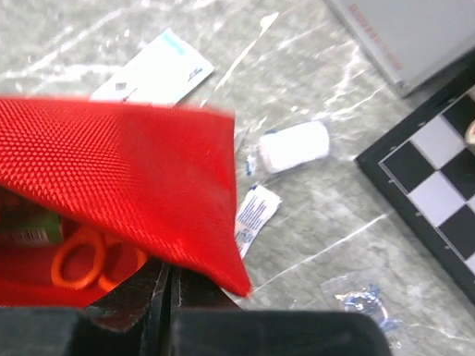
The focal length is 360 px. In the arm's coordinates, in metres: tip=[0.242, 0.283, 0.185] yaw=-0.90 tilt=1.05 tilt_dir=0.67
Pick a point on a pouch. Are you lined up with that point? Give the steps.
Pouch: pixel (71, 157)
Spot straight below the gripper: (175, 246)
Offset right in the picture ≈ -0.022 m
Offset up in the picture ≈ 0.017 m
Picture right, in the arm's axes = (cos(yaw), sin(yaw)) = (cos(-0.90), sin(-0.90)) = (0.622, -0.783)
Picture up, in the arm's axes = (-sin(yaw), cos(yaw)) = (0.783, 0.622)
Move = offset right × picture right + offset up × picture up = -0.022 × (0.622, -0.783) + 0.017 × (0.783, 0.622) = (0.000, 0.028) m
Goal = tip + move = (0.242, 0.283) + (0.000, 0.028) = (0.242, 0.311) m
Distance to move = √(0.000² + 0.028²) = 0.028 m
Lined up (within 0.02 m)? 0.028 ≥ 0.02, so no
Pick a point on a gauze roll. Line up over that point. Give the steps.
Gauze roll: pixel (293, 148)
Spot straight below the gripper: (175, 246)
Offset right in the picture ≈ 0.089 m
Offset up in the picture ≈ 0.088 m
Picture right, in the arm's axes = (cos(yaw), sin(yaw)) = (cos(-0.90), sin(-0.90)) = (0.622, -0.783)
Picture up, in the arm's axes = (-sin(yaw), cos(yaw)) = (0.783, 0.622)
Move = offset right × picture right + offset up × picture up = 0.089 × (0.622, -0.783) + 0.088 × (0.783, 0.622) = (0.124, -0.015) m
Goal = tip + move = (0.242, 0.283) + (0.124, -0.015) = (0.366, 0.268) m
Distance to move = √(0.124² + (-0.015)²) = 0.125 m
Lined up to begin with (within 0.02 m)? 0.125 ≥ 0.02, so no
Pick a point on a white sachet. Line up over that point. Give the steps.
White sachet: pixel (256, 217)
Spot straight below the gripper: (175, 246)
Offset right in the picture ≈ 0.060 m
Offset up in the picture ≈ 0.033 m
Picture right, in the arm's axes = (cos(yaw), sin(yaw)) = (cos(-0.90), sin(-0.90)) = (0.622, -0.783)
Picture up, in the arm's axes = (-sin(yaw), cos(yaw)) = (0.783, 0.622)
Move = offset right × picture right + offset up × picture up = 0.060 × (0.622, -0.783) + 0.033 × (0.783, 0.622) = (0.063, -0.026) m
Goal = tip + move = (0.242, 0.283) + (0.063, -0.026) = (0.305, 0.257) m
Distance to move = √(0.063² + (-0.026)²) = 0.068 m
Lined up to begin with (within 0.02 m)? 0.068 ≥ 0.02, so no
